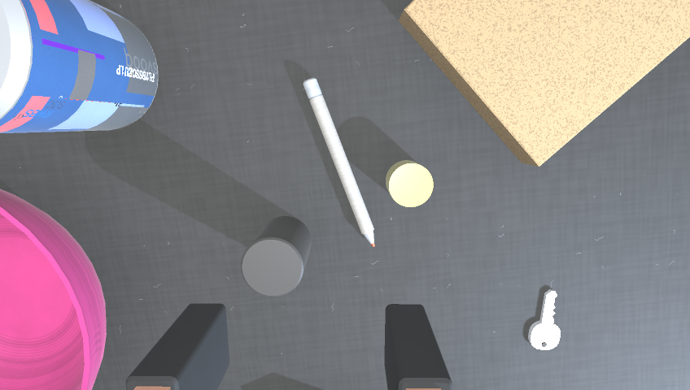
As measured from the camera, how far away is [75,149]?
10.29 inches

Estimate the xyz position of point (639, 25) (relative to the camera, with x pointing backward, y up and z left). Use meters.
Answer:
(-0.221, 0.095, -0.165)

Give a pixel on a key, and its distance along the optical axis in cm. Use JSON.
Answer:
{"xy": [545, 326], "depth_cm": 27.8}

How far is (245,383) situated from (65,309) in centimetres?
13.8

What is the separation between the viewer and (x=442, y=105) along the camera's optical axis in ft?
0.836

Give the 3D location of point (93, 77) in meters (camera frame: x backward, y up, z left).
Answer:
(-0.188, 0.056, 0.120)

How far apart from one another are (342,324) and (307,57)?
186 mm

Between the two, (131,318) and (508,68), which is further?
(131,318)

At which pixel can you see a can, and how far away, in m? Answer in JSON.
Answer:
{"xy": [72, 67], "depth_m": 0.172}

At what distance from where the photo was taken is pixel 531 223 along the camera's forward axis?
0.881ft

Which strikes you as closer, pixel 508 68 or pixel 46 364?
pixel 508 68

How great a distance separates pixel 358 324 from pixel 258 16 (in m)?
0.218

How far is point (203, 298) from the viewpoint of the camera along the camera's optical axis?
28.0cm

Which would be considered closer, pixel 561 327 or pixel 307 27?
pixel 307 27

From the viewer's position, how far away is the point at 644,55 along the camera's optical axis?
22.4cm

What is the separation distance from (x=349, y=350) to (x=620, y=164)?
0.741 feet

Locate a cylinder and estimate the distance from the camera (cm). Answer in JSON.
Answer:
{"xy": [277, 257], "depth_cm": 21.9}

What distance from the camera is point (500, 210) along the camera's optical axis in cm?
26.7

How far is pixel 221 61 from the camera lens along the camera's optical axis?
25.1 cm

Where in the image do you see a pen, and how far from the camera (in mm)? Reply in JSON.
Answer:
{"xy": [339, 158], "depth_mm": 252}

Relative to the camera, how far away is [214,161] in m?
0.262
